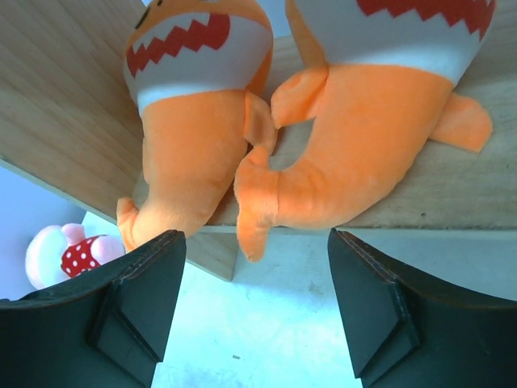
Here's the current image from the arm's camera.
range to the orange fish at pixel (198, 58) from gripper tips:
124 millimeters
